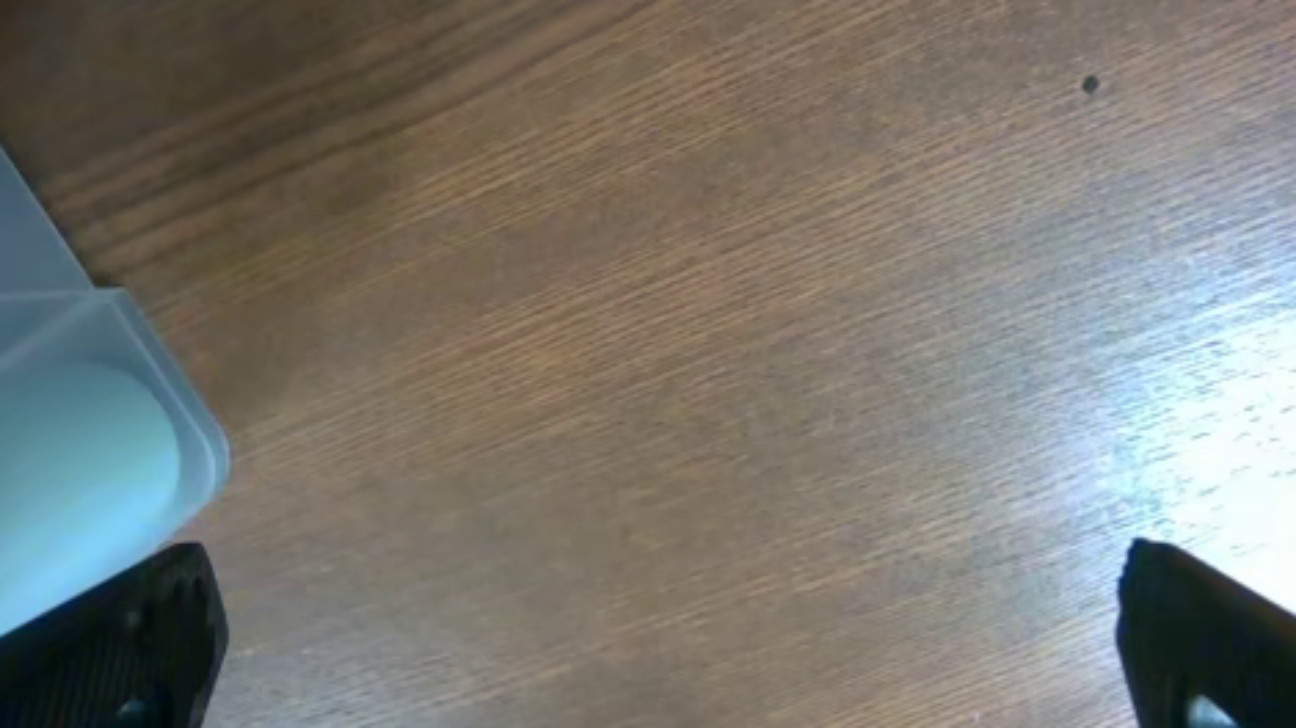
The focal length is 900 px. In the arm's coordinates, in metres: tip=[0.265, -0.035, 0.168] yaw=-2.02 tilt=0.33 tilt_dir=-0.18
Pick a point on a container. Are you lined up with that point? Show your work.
Container: pixel (1, 437)
Going straight down, the gripper lands at: (705, 319)
Gap right in the picture ≈ -0.171 m
Gap up in the picture ≈ -0.023 m
Picture right, in the arm's axes = (cos(yaw), sin(yaw)) = (cos(-2.02), sin(-2.02)) = (-0.434, -0.901)
Picture up, in the arm's axes = (-sin(yaw), cos(yaw)) = (0.901, -0.434)
Move = gap right × picture right + gap up × picture up = -0.171 × (-0.434, -0.901) + (-0.023) × (0.901, -0.434) = (0.053, 0.164) m
Target = tip + move = (0.265, -0.035) + (0.053, 0.164) = (0.318, 0.129) m
Length of the move = √(0.053² + 0.164²) = 0.172 m
Lined up (within 0.02 m)? 0.172 ≥ 0.02, so no
